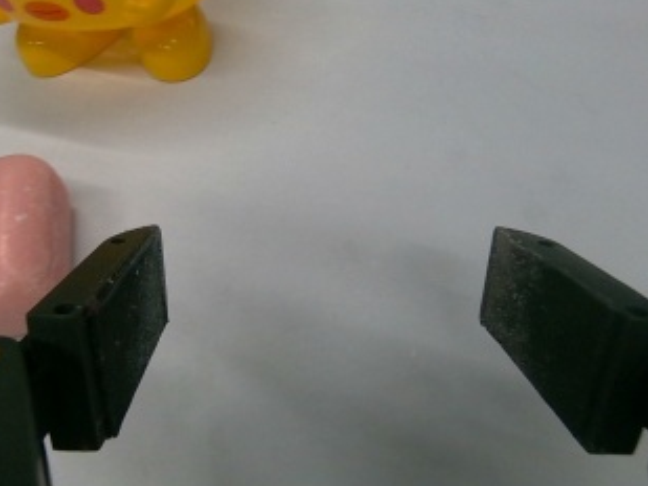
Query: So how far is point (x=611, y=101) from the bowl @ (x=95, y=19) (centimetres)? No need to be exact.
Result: 19
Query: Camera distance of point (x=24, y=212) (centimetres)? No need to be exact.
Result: 12
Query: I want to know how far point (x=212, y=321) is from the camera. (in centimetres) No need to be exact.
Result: 13
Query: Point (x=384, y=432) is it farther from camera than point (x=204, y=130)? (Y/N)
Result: N
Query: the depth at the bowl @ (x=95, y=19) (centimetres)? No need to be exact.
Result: 15
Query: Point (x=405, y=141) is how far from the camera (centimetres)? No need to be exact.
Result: 16
